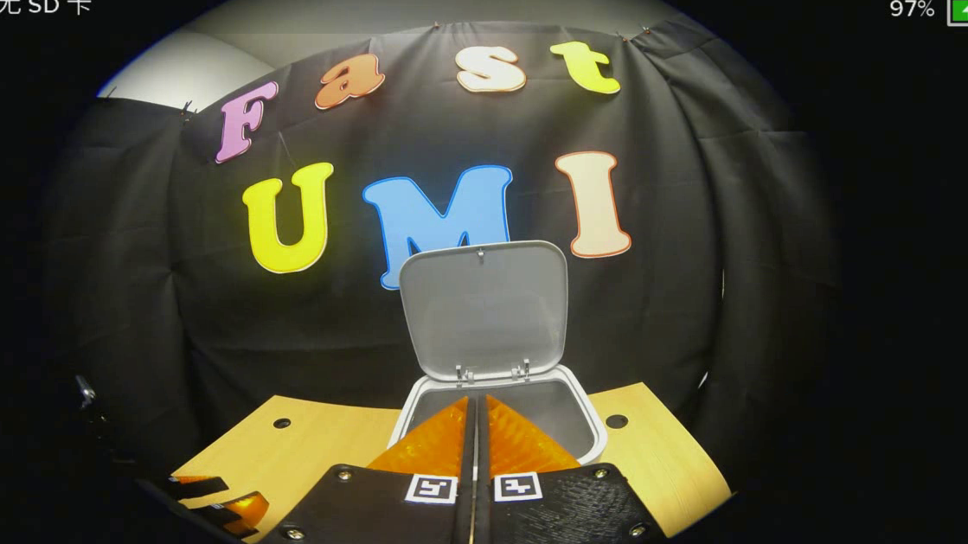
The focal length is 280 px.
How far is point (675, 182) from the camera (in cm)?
55.3
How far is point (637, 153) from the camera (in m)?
0.55
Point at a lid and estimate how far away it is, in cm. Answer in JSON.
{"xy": [485, 291], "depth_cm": 30.9}
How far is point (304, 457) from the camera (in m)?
0.38
